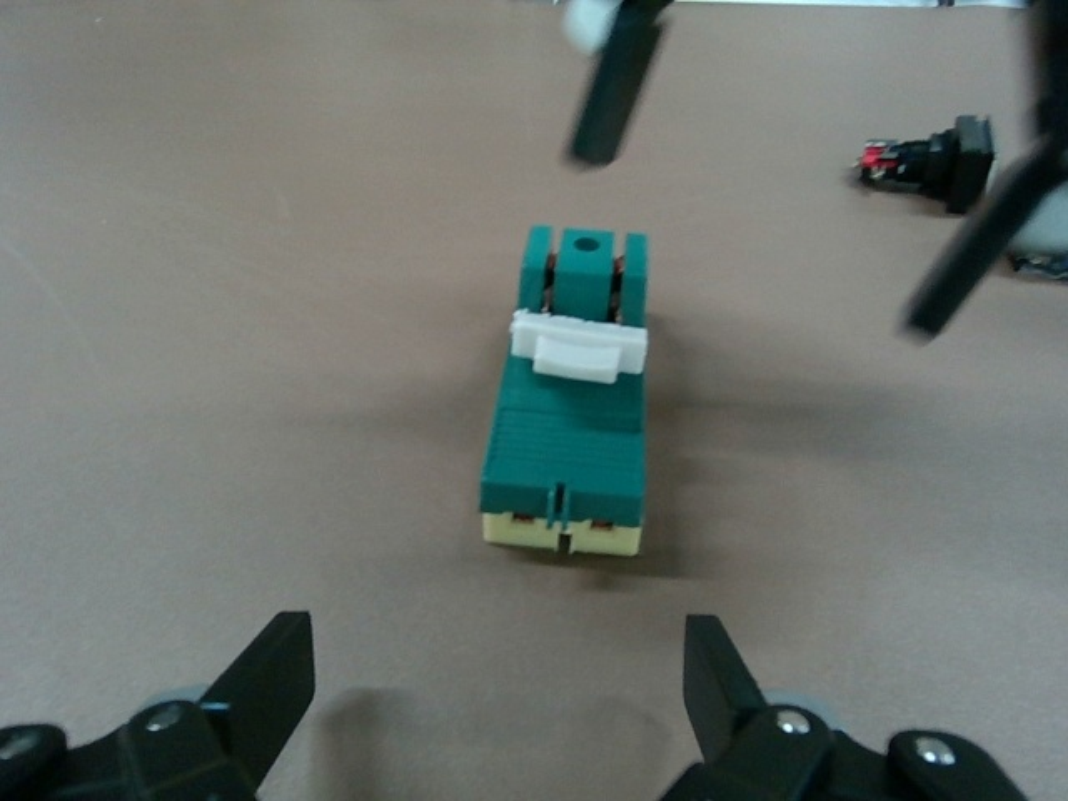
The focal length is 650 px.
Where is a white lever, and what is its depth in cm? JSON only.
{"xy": [579, 347], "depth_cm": 17.7}
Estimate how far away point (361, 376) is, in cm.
23.6
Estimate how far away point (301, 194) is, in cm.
33.5
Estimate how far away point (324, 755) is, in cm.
14.5
